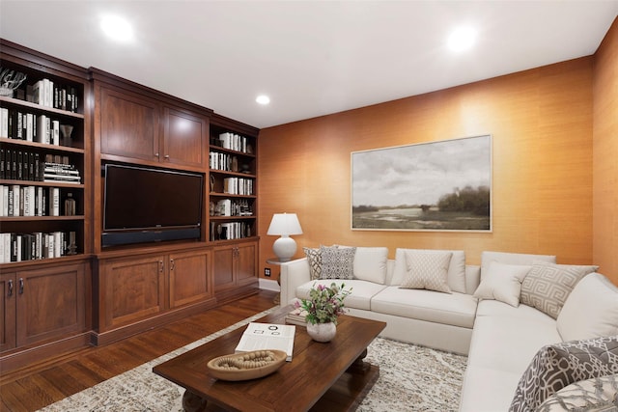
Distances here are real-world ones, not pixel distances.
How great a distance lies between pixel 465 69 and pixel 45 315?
4449 mm

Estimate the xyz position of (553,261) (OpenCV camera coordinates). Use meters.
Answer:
(2.14, 0.49, 2.62)

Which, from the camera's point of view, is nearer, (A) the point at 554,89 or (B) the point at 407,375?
(B) the point at 407,375

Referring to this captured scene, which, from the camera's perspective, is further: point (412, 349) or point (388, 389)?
point (412, 349)

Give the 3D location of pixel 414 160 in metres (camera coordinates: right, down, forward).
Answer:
(1.26, -0.54, 3.58)

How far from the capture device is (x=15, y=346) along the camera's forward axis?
2.39 m

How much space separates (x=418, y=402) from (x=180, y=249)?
112 inches

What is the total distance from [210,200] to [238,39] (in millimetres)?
2419

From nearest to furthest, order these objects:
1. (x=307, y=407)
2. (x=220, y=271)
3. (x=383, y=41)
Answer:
(x=307, y=407)
(x=383, y=41)
(x=220, y=271)

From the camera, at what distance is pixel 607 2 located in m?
2.03

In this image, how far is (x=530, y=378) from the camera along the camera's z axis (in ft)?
3.01

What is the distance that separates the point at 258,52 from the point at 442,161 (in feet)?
7.43

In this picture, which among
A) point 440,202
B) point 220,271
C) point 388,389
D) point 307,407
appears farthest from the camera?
point 220,271

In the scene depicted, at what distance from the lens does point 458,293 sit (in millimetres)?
2910

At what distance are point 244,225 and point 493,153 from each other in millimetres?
3504

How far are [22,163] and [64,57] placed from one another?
0.98 m

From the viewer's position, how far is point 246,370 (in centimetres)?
143

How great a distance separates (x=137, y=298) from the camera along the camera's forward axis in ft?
10.2

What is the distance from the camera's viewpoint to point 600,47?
99.3 inches

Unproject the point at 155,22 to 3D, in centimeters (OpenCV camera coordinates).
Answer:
(-111, -133, 218)

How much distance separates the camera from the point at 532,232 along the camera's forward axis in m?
2.95

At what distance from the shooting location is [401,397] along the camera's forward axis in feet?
6.40

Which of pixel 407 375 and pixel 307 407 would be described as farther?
pixel 407 375
